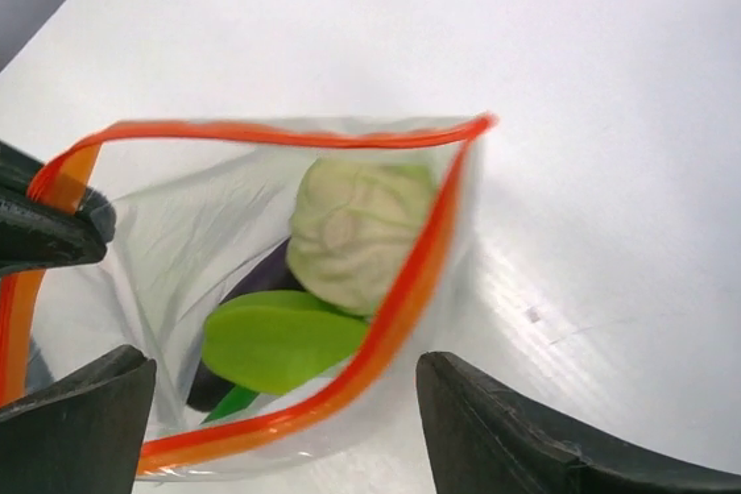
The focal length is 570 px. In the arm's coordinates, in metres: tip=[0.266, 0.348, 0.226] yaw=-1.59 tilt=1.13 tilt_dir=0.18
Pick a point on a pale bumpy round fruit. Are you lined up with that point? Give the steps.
Pale bumpy round fruit: pixel (364, 200)
Going straight down, the gripper lands at: (344, 374)
Gap right in the picture ≈ -0.006 m, after correcting for the viewing angle (in raw pixels, the point is right of the landing spot)
Gap up in the picture ≈ 0.085 m
Picture right, in the arm's axes = (cos(yaw), sin(yaw)) = (cos(-1.59), sin(-1.59)) = (-0.019, -1.000)
Picture up, in the arm's axes = (-sin(yaw), cos(yaw)) = (1.000, -0.019)
Move = gap right * picture right + gap up * picture up = -0.006 * (-0.019, -1.000) + 0.085 * (1.000, -0.019) = (0.085, 0.004) m
Goal = tip + move = (0.266, 0.348) + (0.085, 0.004) = (0.351, 0.352) m
Length of the move = sqrt(0.085^2 + 0.004^2) = 0.085 m
Lined up (within 0.02 m)? 0.085 >= 0.02, so no
